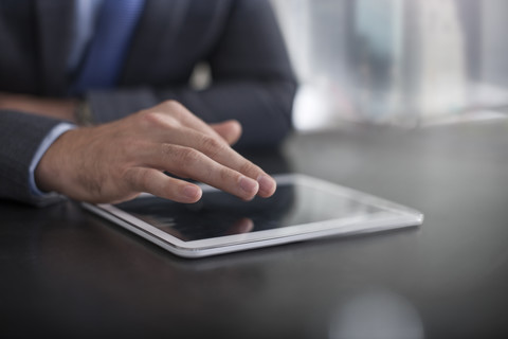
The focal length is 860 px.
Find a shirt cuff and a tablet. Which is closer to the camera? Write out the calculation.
Shirt cuff: at (41, 153), depth: about 70.2 cm
Tablet: at (258, 218), depth: about 61.7 cm
Depths: 61.7 < 70.2
Closer to the camera: tablet
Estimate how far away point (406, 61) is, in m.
0.96
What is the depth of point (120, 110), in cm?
95.1
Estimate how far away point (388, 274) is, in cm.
52.7
